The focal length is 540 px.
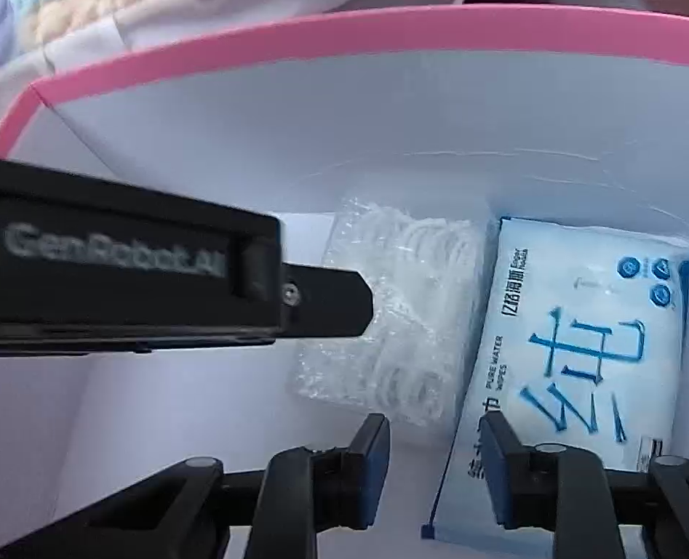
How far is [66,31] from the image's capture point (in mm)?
228

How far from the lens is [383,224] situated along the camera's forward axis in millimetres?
205

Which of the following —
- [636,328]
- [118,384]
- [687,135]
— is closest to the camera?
[687,135]

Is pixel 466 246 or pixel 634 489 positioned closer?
pixel 634 489

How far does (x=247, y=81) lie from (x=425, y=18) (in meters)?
0.068

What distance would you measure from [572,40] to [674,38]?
0.027 metres

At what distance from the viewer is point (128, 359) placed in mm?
250

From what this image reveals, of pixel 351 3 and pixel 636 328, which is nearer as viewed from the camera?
pixel 636 328

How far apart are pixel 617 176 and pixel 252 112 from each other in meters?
0.129

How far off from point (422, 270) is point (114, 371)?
16.2 centimetres

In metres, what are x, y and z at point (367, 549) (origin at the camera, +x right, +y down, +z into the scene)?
(0.005, 0.095, 0.176)

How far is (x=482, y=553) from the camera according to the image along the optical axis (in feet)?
0.524

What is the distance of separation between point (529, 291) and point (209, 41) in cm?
13.7

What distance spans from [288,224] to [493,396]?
0.417 ft

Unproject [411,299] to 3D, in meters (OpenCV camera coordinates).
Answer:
(0.023, 0.007, 0.189)

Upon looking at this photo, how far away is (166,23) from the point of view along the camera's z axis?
22.3cm

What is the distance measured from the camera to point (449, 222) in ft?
0.645

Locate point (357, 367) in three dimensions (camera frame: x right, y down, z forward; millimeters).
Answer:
(4, 30, 187)

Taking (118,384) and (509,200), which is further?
(118,384)

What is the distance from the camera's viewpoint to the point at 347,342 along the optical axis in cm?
19.1

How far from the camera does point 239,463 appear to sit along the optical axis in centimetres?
20.8

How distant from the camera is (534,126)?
0.155m

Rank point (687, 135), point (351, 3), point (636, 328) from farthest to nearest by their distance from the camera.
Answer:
1. point (351, 3)
2. point (636, 328)
3. point (687, 135)
